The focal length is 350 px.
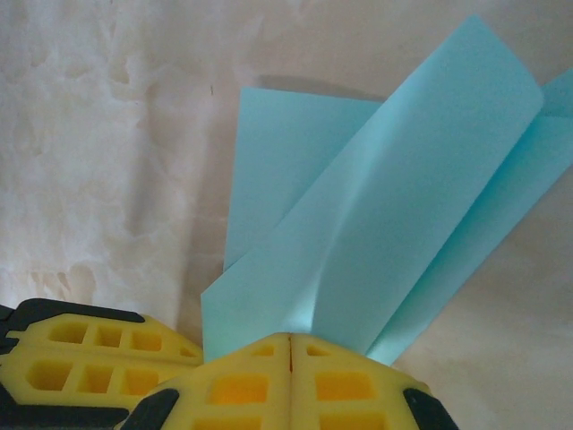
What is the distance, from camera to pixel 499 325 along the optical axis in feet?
0.24

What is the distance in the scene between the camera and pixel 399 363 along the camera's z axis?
88 mm

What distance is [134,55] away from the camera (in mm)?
133

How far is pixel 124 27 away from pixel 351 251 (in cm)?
12.2

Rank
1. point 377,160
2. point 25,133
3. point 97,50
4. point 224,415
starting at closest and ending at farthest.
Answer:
point 224,415
point 377,160
point 97,50
point 25,133

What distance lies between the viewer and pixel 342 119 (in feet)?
0.29

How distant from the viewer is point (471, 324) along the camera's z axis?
77 mm

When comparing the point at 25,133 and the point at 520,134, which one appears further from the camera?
the point at 25,133

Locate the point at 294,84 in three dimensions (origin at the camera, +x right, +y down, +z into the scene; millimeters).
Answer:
(2, -36, 96)

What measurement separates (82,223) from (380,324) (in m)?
0.15

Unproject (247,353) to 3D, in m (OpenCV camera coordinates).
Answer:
(-0.009, 0.030, 0.079)

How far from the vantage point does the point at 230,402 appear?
71mm

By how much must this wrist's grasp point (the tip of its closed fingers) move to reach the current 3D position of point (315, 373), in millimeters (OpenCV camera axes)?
(5, -4, -23)

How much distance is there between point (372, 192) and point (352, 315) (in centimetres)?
3.2

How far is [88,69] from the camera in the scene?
15.2cm

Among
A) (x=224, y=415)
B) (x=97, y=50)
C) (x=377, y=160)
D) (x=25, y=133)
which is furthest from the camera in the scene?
(x=25, y=133)

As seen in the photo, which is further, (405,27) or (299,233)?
(299,233)

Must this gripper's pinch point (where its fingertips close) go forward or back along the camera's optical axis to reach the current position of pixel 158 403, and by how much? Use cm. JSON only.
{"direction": "back", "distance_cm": 3.4}

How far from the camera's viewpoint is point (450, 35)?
7.0cm

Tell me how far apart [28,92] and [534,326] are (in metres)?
0.24

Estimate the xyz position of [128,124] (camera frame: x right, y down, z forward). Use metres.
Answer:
(-0.063, -0.038, 0.139)

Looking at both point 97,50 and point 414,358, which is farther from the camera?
point 97,50

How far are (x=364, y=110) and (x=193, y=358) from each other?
9.6cm

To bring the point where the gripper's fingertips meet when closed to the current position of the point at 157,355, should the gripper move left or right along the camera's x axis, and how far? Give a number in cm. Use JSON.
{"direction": "left", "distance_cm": 4.3}

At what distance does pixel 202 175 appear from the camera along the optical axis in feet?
0.39

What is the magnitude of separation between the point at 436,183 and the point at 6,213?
0.847ft

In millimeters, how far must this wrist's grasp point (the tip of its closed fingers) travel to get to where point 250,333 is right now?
23
